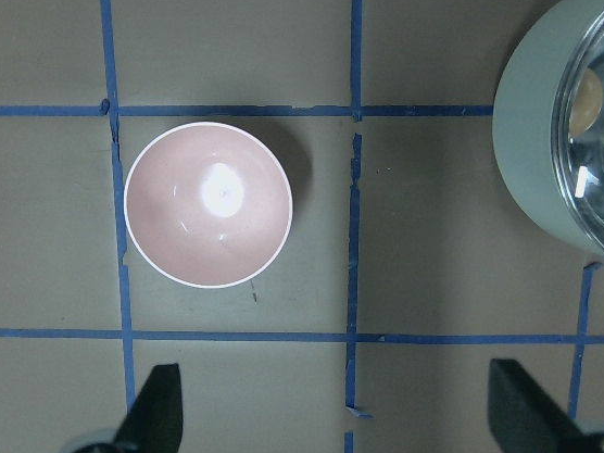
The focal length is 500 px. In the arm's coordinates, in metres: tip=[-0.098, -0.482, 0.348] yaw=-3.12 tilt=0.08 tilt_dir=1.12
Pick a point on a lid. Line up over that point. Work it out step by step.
Lid: pixel (594, 122)
Spot straight below the gripper: (316, 191)
Gap right in the image: about 0.244 m
Gap up in the image: about 0.067 m
Image right, in the arm's axes = (cos(yaw), sin(yaw)) = (cos(-3.12), sin(-3.12)) = (-1.000, -0.022)
Image up, in the arm's axes = (-sin(yaw), cos(yaw)) = (0.022, -1.000)
Move = gap right * image right + gap up * image up = 0.244 * (-1.000, -0.022) + 0.067 * (0.022, -1.000) = (-0.243, -0.072) m
Target = tip + move = (-0.098, -0.482) + (-0.243, -0.072) = (-0.341, -0.554) m
Length of the move = sqrt((-0.243)^2 + (-0.072)^2) = 0.253 m
Lined up before moving (within 0.02 m)? 0.253 >= 0.02, so no
